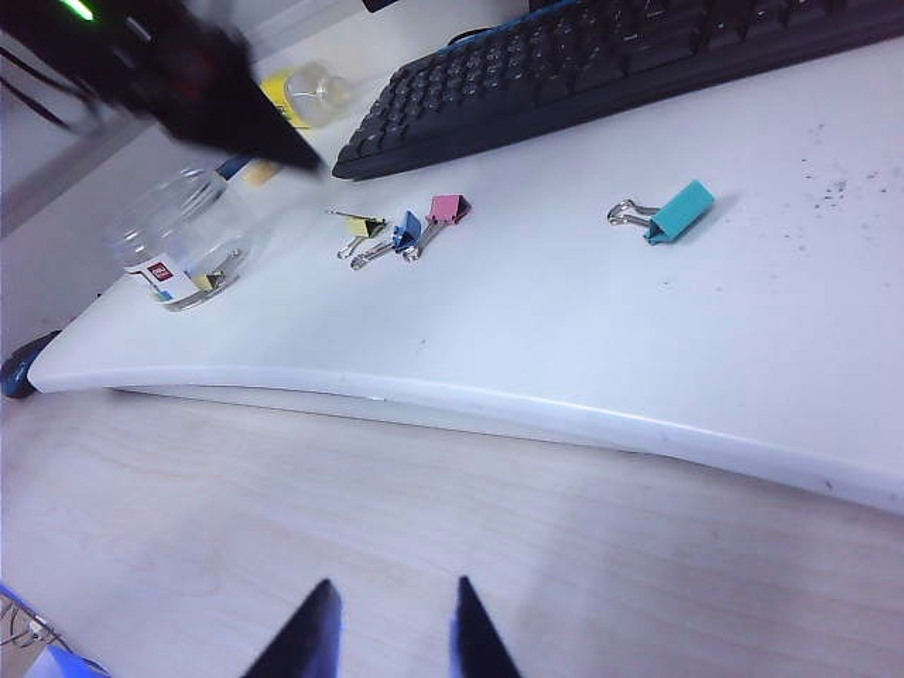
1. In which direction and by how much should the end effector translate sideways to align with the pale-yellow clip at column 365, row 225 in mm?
Left 60 millimetres.
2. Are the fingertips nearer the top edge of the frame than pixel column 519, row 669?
Yes.
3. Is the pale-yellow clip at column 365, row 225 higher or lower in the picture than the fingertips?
Higher.
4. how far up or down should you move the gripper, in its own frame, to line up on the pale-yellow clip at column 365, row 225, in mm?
Down 75 millimetres.
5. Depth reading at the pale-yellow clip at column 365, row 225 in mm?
About 417 millimetres.
